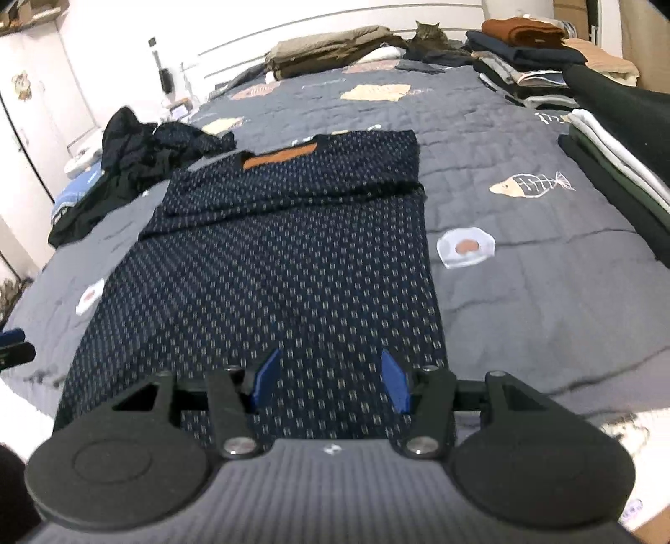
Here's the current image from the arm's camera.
- which one is more distant the point at (354, 69) or the point at (306, 177)
- The point at (354, 69).
- Camera distance of the point at (327, 151)? No need to be exact. Spell it out.
- Four hundred ninety-eight millimetres.
- From where the camera stands, is the point at (290, 166) or the point at (199, 162) closer?
- The point at (290, 166).
- Tell me how far into the scene the point at (460, 80) sits, measured from the camera. No need to be exact. Spell it out.
- Eight hundred eleven millimetres.
- Where along the depth axis is the point at (289, 387), counting from the camera? No need to be exact. Spell it out.
- Two hundred forty-one millimetres.
- need distance the point at (199, 162) to the point at (289, 387)
No need to be exact. Spell it out.
- Six hundred forty millimetres.
